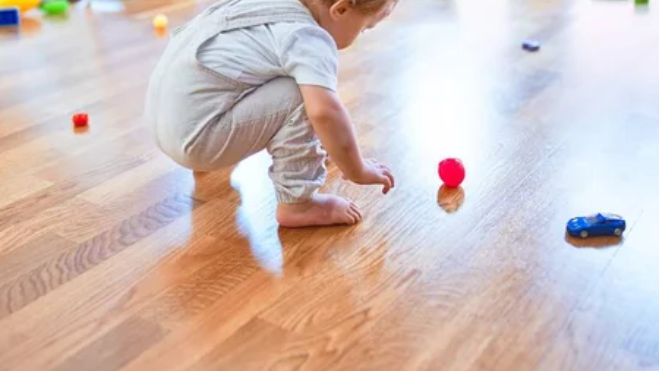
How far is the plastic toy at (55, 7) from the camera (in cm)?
251.0
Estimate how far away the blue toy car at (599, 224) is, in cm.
123.0
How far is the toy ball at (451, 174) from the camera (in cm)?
139.3
